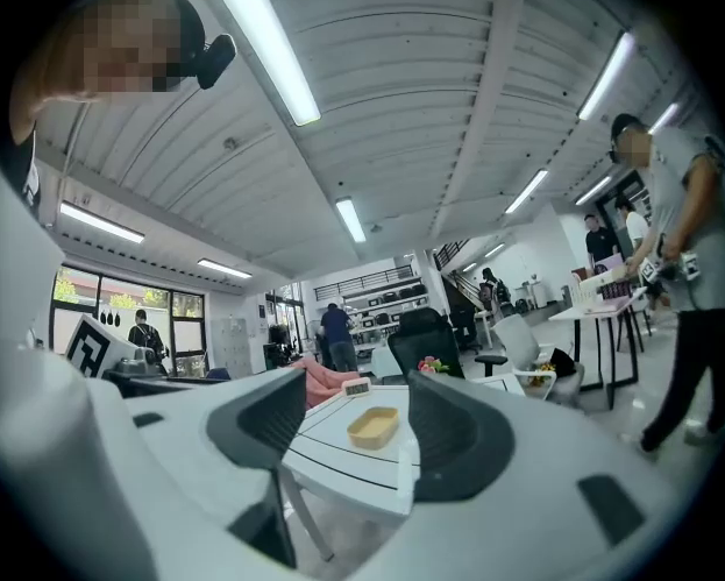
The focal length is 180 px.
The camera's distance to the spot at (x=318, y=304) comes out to 14.2 feet.
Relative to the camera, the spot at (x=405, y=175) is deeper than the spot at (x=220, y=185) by 2.1 feet.
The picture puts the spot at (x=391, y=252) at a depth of 13.5 feet.
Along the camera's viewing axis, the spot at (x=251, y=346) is 14.3 feet out.
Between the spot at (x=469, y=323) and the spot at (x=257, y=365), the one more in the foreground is the spot at (x=469, y=323).
